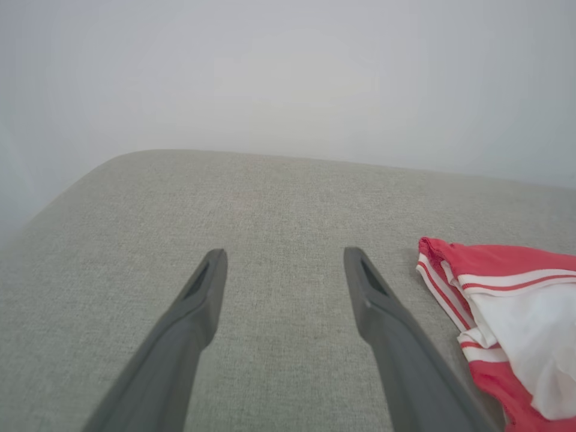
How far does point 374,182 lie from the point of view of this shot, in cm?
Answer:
Approx. 38.5 centimeters
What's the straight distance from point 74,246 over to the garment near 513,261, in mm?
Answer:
Approx. 382 millimeters
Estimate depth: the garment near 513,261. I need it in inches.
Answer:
Approx. 9.1 inches
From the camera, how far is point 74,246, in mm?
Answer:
Approx. 276 millimeters
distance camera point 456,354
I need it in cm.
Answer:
Approx. 19.8 centimeters
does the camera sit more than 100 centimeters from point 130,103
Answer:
No
